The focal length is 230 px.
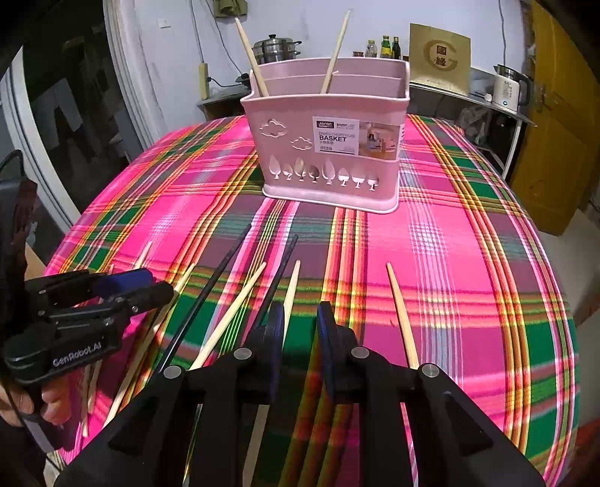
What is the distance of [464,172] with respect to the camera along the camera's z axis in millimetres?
241

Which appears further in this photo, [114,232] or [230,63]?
[230,63]

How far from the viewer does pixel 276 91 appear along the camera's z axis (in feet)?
0.626

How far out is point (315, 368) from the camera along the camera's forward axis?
12.5 cm

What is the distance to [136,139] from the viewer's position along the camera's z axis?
1266mm

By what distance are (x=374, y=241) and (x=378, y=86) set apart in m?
0.140

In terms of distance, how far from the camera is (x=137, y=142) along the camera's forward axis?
4.211ft

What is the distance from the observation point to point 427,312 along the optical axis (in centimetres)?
13.6

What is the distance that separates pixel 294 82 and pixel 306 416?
265mm

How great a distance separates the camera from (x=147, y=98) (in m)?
0.762

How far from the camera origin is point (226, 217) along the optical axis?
0.747ft

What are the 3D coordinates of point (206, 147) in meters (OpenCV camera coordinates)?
(-0.176, -0.197, 0.383)

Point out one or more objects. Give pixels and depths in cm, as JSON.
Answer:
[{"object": "pink basket", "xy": [326, 150], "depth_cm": 18.3}]

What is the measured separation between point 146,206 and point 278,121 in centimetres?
22.9

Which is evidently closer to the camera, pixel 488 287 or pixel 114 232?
pixel 488 287

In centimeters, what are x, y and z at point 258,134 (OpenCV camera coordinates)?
(-3.7, -10.8, 19.2)

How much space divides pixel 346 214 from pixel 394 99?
0.112 m

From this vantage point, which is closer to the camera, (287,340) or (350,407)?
(350,407)
